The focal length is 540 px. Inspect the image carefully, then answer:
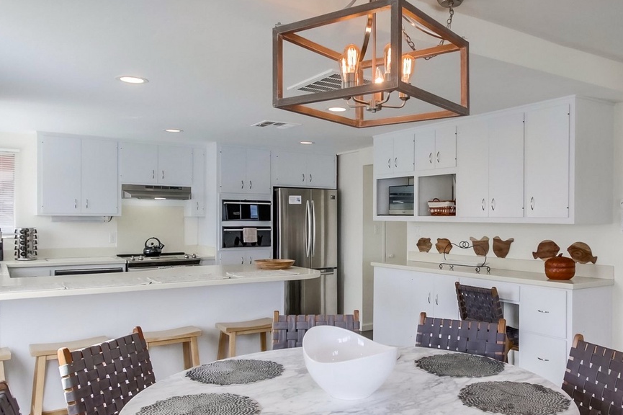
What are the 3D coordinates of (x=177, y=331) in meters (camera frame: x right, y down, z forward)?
(-0.88, 0.84, 3.75)

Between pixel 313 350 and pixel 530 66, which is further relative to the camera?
pixel 530 66

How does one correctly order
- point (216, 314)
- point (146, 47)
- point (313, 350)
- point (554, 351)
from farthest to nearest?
point (216, 314) → point (554, 351) → point (146, 47) → point (313, 350)

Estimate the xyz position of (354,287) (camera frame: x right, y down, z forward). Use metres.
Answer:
(0.55, 0.97, 6.51)

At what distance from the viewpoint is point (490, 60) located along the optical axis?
9.09 feet

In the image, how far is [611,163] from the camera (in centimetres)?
372

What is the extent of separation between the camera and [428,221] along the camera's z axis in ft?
16.8

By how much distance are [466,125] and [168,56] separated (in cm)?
252

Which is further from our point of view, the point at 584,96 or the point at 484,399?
the point at 584,96

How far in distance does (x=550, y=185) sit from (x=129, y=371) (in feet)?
9.65

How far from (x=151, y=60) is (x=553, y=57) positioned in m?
2.23

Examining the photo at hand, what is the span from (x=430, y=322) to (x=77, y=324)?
2.32 meters

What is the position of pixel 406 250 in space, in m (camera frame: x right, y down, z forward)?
(1.12, 0.50, 6.19)

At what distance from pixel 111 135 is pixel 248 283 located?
108 inches

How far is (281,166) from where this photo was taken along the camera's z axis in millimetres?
6608

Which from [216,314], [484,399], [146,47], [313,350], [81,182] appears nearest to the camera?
[484,399]

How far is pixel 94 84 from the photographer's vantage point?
3.72 metres

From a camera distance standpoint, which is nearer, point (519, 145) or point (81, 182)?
point (519, 145)

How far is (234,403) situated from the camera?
1.76 m

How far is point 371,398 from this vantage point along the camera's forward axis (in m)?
1.76

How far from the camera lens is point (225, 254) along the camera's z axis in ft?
20.6

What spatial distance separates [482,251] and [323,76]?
2328 millimetres

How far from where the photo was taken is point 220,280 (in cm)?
383
